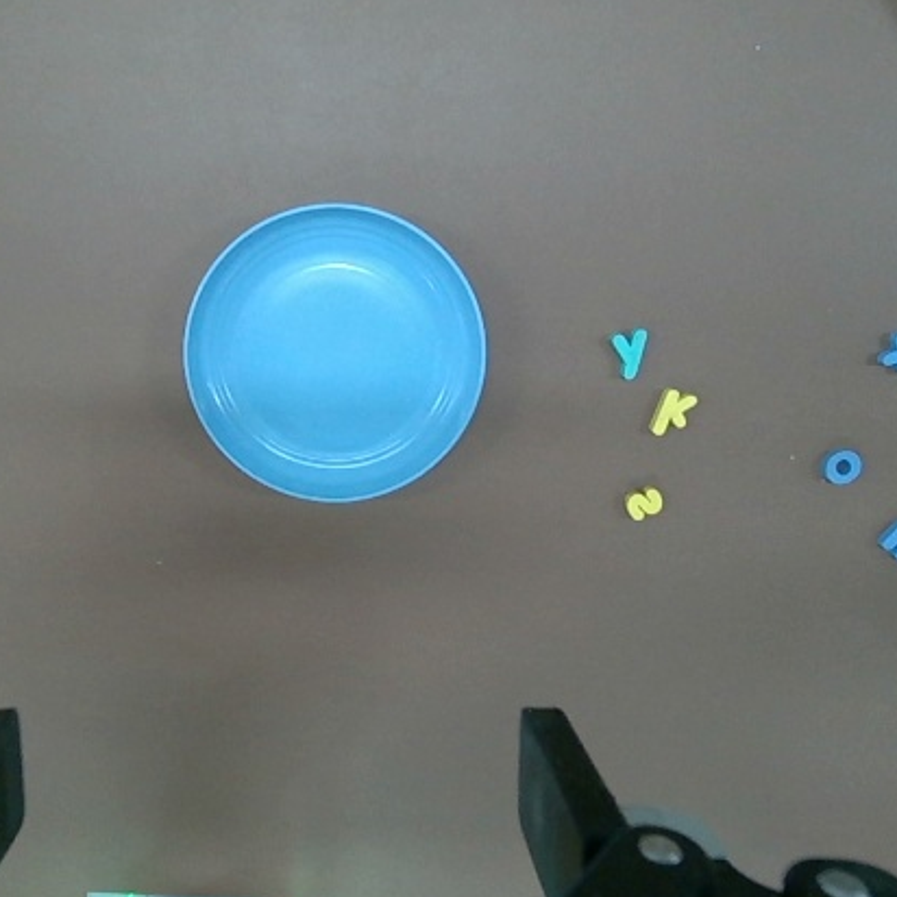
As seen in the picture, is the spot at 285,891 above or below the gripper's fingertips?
below
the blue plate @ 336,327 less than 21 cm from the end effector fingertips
nope
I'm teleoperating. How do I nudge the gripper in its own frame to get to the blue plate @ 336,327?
right 1.6 cm / up 8.0 cm / forward 40.9 cm
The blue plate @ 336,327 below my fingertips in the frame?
nope
